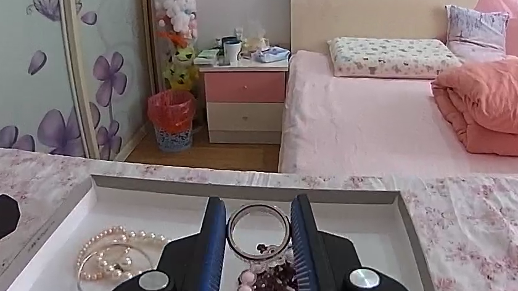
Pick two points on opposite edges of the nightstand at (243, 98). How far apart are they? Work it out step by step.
True size ≈ 45.7 cm
Edge pixels: (243, 60), (243, 142)
Size in the image = 142 - 60 = 82 px
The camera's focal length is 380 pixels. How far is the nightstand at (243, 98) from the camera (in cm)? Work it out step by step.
Distance = focal length * true size / size in the image = 380 * 45.7 / 82 = 211.8 cm
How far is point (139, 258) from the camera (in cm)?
30.6
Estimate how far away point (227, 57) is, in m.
2.042
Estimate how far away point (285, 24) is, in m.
2.214
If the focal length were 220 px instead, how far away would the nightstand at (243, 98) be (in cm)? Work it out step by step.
Distance = focal length * true size / size in the image = 220 * 45.7 / 82 = 122.6 cm
